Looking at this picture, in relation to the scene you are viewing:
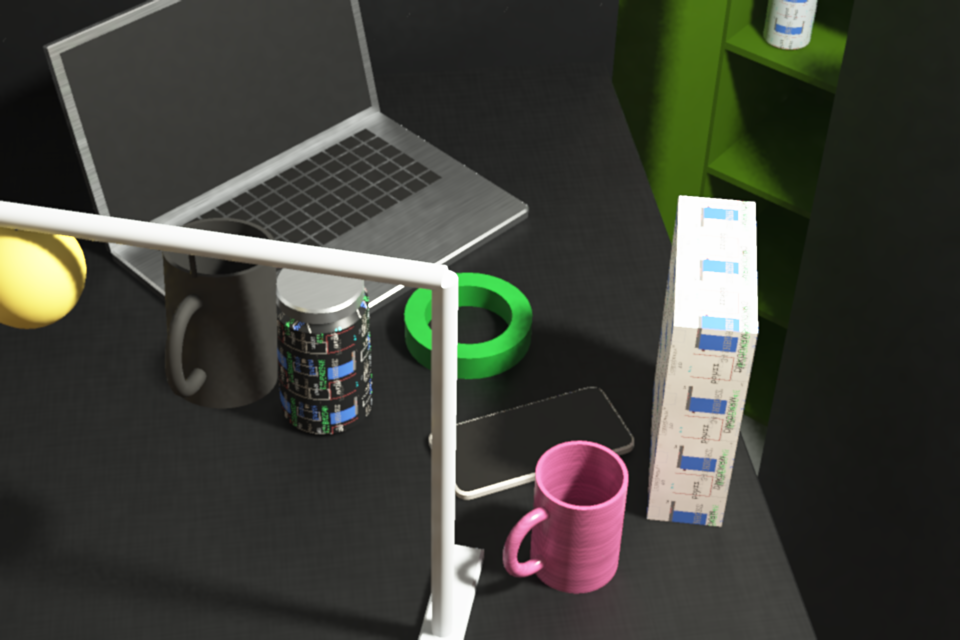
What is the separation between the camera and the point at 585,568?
1.160 metres

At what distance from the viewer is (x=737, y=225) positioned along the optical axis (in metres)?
1.178

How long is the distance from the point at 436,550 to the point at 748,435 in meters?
1.608

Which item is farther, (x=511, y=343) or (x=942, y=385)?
(x=942, y=385)

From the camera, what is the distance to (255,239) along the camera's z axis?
927 mm

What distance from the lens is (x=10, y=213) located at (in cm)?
94.2

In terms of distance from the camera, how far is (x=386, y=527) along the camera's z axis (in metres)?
1.222

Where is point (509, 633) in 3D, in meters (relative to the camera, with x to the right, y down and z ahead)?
(0.021, 0.227, 1.150)

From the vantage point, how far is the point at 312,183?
4.989 ft

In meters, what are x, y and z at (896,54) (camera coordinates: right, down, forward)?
(0.428, -0.273, 1.630)

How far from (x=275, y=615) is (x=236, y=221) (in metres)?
0.317

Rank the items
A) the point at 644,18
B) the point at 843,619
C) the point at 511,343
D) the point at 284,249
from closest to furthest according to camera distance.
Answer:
the point at 284,249, the point at 511,343, the point at 843,619, the point at 644,18

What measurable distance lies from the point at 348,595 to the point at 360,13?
0.636 m

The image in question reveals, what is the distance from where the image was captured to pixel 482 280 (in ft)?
4.604

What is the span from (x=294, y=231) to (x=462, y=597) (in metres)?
0.448

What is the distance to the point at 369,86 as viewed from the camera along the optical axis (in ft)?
5.234
